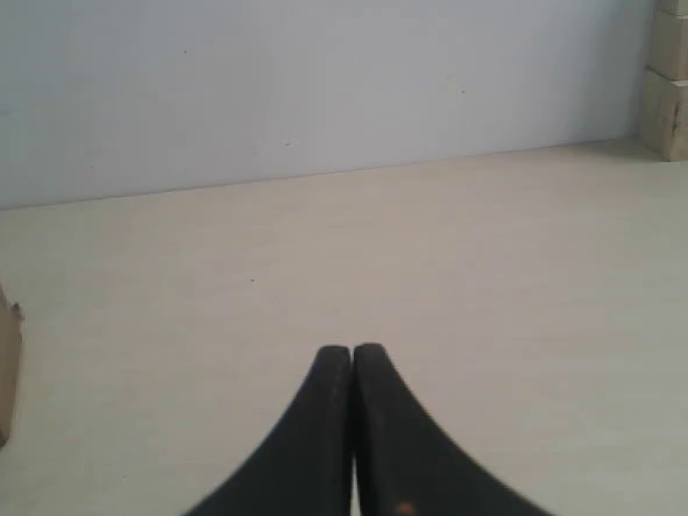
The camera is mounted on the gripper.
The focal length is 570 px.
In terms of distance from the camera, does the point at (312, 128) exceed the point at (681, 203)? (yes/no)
Yes.
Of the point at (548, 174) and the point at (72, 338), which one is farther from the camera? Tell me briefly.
The point at (548, 174) is deeper.
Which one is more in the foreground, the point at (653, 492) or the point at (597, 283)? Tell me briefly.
I'd say the point at (653, 492).
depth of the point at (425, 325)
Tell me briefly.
Maybe 43.3 cm.
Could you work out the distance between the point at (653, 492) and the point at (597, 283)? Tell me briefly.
Close to 18.2 cm.
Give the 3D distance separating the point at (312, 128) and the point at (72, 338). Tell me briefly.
Roughly 33.1 cm in a straight line.
